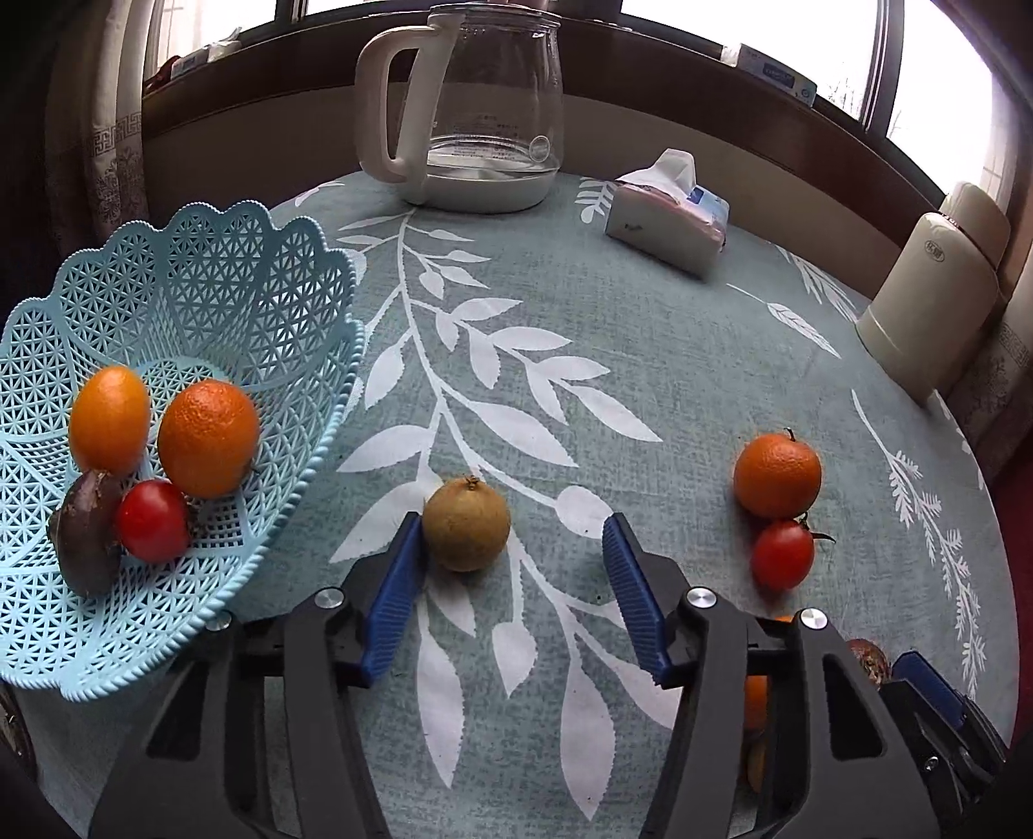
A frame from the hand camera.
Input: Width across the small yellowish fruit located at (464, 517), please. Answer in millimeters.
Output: 25 millimeters
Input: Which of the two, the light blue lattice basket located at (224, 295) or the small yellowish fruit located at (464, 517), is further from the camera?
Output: The light blue lattice basket
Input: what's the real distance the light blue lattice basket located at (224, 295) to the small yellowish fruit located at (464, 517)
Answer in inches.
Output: 6.3 inches
